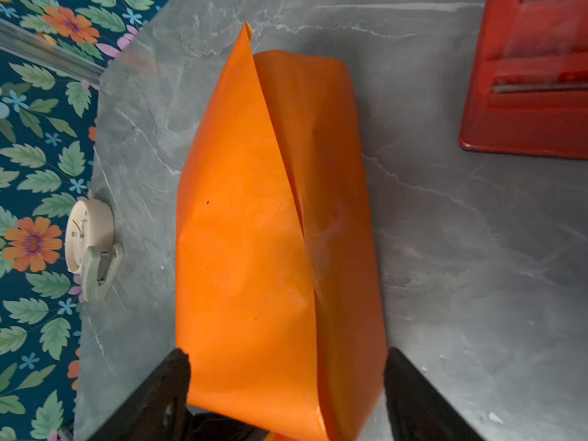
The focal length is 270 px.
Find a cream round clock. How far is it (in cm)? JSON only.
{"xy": [89, 238], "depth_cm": 45.4}
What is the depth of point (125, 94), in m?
0.52
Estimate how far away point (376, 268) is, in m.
0.18
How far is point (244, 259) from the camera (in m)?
0.15
